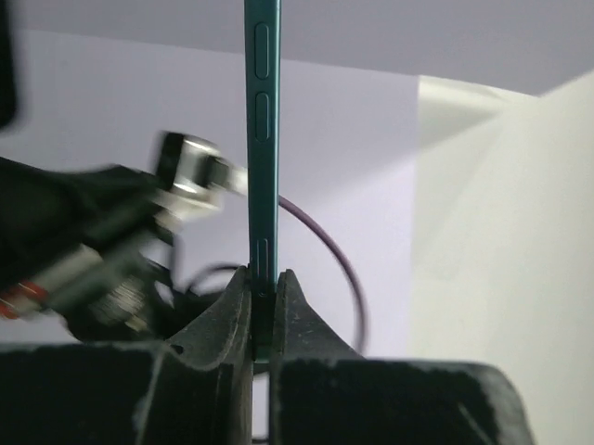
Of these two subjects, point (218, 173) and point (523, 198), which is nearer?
point (218, 173)

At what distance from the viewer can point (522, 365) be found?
104.8 cm

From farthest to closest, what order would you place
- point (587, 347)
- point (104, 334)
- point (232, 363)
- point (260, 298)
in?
1. point (587, 347)
2. point (104, 334)
3. point (260, 298)
4. point (232, 363)

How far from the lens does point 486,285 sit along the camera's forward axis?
3.366ft

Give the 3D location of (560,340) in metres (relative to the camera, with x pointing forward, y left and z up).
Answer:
(1.078, -0.704, -0.317)

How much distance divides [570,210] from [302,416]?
1298 millimetres

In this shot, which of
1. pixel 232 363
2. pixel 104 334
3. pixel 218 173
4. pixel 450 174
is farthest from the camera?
pixel 450 174

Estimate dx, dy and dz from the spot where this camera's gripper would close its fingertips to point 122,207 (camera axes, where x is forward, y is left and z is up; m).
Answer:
(0.062, 0.083, 0.027)

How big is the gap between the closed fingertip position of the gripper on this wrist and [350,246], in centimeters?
76.9

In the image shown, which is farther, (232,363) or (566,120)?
(566,120)

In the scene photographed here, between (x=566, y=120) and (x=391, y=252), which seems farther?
(x=566, y=120)

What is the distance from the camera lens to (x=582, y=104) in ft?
3.654

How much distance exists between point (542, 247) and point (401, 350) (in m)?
0.488

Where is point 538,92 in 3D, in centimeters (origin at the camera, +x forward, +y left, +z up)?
(99.7, -59.6, 32.2)

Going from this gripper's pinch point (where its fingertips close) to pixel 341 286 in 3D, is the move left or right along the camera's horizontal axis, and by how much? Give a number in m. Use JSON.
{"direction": "right", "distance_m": 0.107}

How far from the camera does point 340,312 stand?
89.4 cm

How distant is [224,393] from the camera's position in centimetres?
5.0

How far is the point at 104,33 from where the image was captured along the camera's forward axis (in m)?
0.795

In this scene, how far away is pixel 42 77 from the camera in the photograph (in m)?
0.773

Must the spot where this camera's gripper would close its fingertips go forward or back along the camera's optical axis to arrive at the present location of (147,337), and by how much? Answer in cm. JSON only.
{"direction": "forward", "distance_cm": 8.7}

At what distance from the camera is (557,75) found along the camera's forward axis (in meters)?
0.913

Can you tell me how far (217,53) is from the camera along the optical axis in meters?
0.859

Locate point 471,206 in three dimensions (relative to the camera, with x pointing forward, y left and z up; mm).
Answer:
(1028, -442, 41)

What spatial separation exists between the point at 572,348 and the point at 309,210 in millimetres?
829

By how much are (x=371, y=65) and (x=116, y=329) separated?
0.834 meters

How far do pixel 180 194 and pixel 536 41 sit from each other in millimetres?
828

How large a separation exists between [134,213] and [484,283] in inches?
39.31
